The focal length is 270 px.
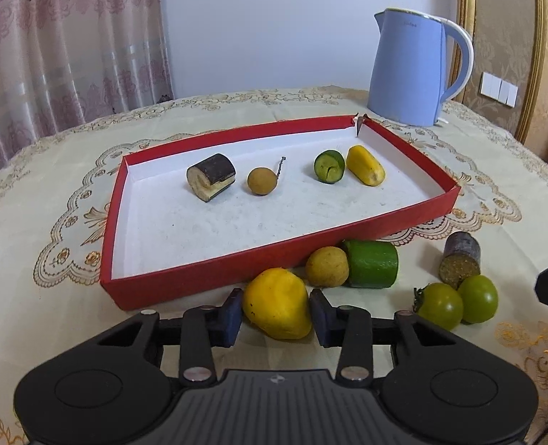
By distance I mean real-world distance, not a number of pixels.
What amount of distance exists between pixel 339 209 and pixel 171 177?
18.5cm

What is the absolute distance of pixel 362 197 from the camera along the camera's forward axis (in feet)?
0.854

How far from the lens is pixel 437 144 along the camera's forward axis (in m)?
0.384

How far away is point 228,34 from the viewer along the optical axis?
98.2 cm

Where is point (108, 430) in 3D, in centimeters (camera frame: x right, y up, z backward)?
(-3.5, -4.3, -3.5)

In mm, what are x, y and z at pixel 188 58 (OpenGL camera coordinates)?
(-412, 788, -1068)

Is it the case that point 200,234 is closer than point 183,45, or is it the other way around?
point 200,234

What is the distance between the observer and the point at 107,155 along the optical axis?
0.355 m

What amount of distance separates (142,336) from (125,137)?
17.16 inches

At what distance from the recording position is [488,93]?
2.211 ft

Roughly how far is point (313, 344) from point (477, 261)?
0.443 ft

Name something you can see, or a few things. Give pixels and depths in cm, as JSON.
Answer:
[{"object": "yellow fruit", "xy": [277, 302], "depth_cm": 13.2}, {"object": "pale blue kettle", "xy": [410, 67], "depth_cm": 38.6}, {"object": "small brown round fruit", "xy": [262, 181], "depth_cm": 24.6}, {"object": "dark cut stub", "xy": [460, 263], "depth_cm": 16.3}, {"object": "tan round fruit", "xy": [327, 266], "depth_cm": 16.8}, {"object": "dark-skinned cut chunk", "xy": [211, 177], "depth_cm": 23.1}]

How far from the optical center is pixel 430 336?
0.073 metres

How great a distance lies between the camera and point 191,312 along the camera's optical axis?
92mm

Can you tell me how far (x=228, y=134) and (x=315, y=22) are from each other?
3.294 feet

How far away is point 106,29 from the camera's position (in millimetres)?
703

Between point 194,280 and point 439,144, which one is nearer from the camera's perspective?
point 194,280
